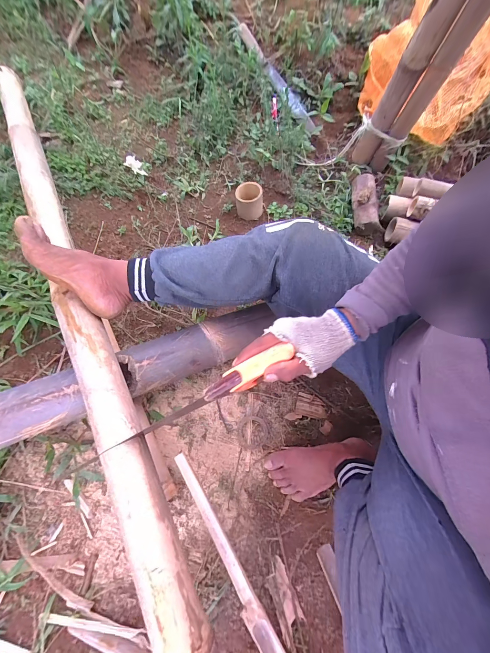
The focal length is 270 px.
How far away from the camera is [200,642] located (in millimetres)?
322

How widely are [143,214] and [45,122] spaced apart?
1.590 feet

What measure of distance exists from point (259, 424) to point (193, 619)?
0.323 m

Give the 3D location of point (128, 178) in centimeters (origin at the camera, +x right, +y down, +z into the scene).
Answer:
(-37.0, -46.9, 84.1)

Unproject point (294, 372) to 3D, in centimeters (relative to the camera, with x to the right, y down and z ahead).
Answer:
(6.2, 5.9, 33.5)

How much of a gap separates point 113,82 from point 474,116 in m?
1.205

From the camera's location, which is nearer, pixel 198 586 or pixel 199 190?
pixel 198 586

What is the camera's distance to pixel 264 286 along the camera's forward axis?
47.6cm

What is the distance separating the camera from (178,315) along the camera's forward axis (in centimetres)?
68.0

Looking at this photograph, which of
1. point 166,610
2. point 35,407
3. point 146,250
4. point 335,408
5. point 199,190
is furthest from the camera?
point 199,190

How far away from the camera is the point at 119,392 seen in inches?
17.52

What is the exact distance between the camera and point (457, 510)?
0.237m

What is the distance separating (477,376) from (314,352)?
161 mm

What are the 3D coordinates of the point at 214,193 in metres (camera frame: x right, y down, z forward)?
(-0.099, -0.430, 0.857)

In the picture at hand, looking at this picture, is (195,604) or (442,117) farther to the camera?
(442,117)

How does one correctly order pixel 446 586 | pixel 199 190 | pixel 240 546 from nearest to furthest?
pixel 446 586, pixel 240 546, pixel 199 190

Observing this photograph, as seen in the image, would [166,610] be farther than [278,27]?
No

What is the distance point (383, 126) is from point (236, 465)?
1010 millimetres

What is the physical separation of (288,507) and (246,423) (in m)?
0.187

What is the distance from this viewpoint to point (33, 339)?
66.7 cm

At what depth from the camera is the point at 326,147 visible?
0.916 meters

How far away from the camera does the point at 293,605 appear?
19.45 inches

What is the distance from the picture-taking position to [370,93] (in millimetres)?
871
